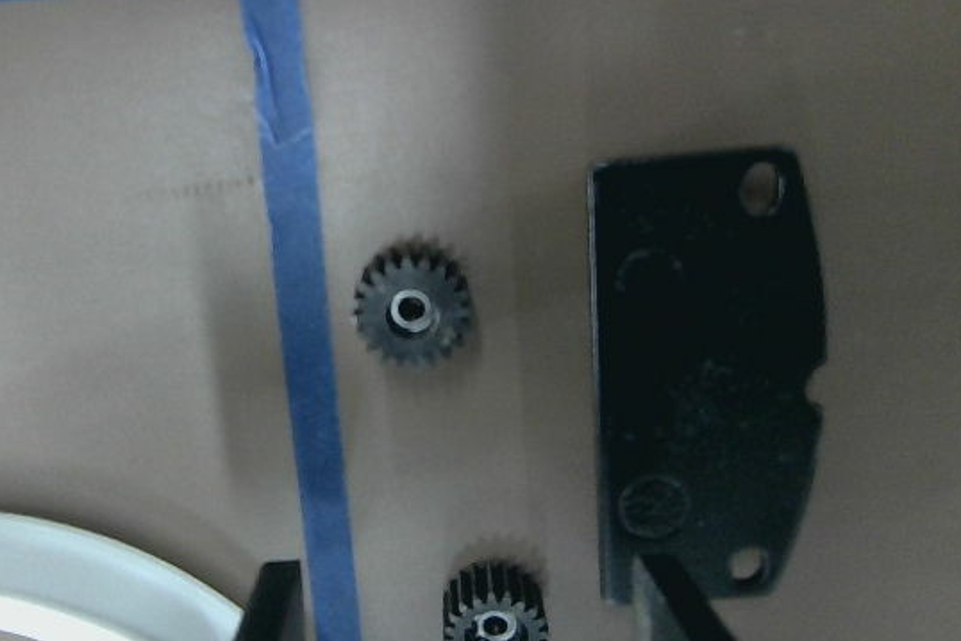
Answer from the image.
the small black bearing gear at (415, 302) depth: 153 mm
lateral move to align with the small black bearing gear at (415, 302): Left: 10 mm
gripper line to the small black bearing gear at (415, 302), vertical (wrist cam): Up: 58 mm
